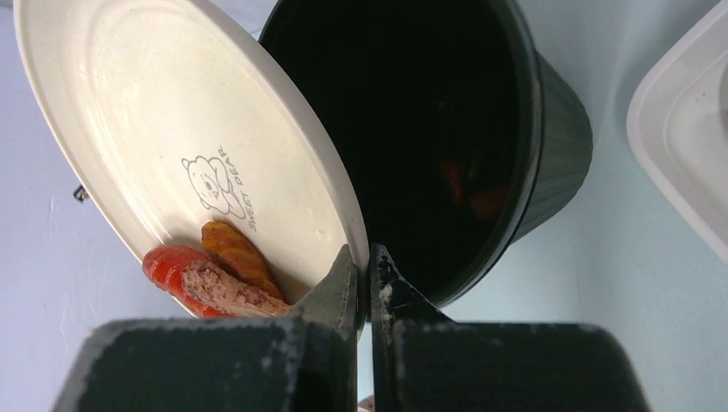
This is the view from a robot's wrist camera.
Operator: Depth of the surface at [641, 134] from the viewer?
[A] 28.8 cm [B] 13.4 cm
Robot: A
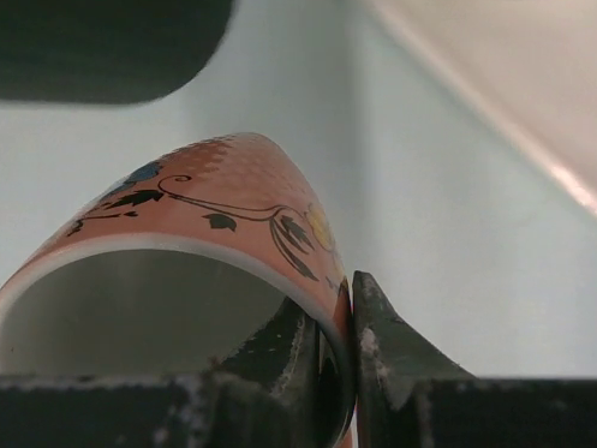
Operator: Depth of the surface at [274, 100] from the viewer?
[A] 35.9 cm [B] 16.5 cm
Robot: A
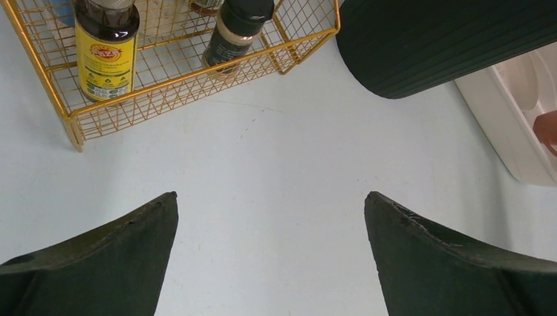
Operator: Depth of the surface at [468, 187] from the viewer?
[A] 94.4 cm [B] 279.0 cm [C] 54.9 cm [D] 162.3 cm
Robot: C
